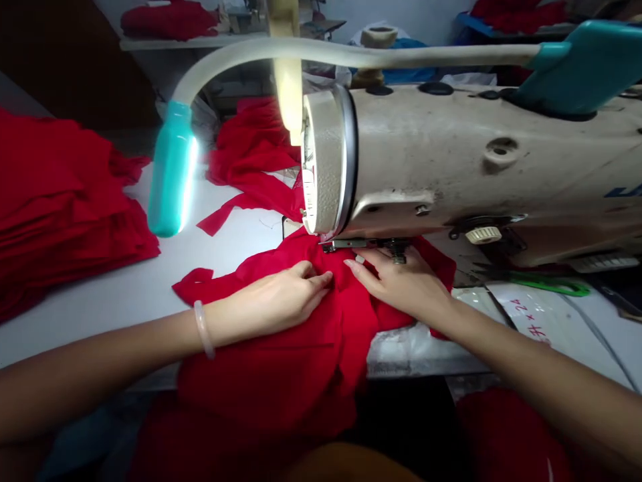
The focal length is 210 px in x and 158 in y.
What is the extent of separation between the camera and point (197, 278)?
269 millimetres

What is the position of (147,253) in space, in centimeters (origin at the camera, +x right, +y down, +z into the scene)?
(-25.5, 2.5, 28.1)

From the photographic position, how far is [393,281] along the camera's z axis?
0.23 meters

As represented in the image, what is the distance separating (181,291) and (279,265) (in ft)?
0.45

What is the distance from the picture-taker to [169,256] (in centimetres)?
29.9

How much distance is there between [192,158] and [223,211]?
204mm

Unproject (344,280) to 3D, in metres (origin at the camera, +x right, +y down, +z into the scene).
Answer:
(0.030, 0.071, 0.288)

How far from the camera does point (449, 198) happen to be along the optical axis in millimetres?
118

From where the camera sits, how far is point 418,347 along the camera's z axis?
26.0 centimetres

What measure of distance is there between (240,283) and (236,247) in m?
0.08

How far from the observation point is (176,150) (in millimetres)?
96

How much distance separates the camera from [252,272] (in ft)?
0.92

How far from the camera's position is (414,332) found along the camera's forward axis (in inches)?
10.58

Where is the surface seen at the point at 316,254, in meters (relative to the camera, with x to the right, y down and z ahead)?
(-0.008, 0.027, 0.317)

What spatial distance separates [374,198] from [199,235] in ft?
1.03

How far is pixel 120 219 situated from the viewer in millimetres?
253

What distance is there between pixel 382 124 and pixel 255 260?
25.6 cm
